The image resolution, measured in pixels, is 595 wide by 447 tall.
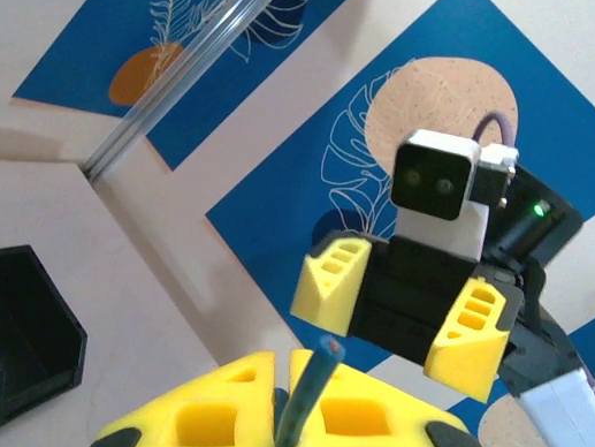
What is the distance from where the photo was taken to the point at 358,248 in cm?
25.4

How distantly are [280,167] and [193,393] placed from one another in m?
0.77

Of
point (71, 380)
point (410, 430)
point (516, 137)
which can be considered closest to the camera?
point (410, 430)

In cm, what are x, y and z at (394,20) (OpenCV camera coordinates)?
(16.3, -34.3, 75.8)

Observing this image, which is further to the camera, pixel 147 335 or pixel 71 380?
pixel 147 335

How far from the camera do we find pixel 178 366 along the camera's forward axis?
74.6 cm

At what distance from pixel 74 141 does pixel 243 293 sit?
43.2 centimetres

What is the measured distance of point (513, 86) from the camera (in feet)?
2.36

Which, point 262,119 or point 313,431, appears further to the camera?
point 262,119

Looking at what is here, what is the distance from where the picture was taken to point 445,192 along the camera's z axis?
0.25 metres

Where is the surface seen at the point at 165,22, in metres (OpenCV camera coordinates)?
(-0.221, -0.335, 0.730)

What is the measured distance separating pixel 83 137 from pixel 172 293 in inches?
13.79

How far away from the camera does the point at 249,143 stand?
84.9 cm

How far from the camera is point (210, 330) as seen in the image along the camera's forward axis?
2.969ft

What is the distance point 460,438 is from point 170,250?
2.940ft

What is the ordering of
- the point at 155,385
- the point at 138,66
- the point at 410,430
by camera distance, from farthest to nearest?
the point at 138,66 → the point at 155,385 → the point at 410,430

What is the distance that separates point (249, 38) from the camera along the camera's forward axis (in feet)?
2.71

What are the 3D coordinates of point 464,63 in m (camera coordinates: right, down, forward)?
(0.270, -0.259, 0.736)

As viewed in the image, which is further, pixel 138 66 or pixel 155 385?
pixel 138 66

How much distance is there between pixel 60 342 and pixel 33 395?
0.231 ft

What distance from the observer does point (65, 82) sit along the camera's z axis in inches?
27.03

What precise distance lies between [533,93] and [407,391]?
534 mm

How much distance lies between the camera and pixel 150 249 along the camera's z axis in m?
0.92
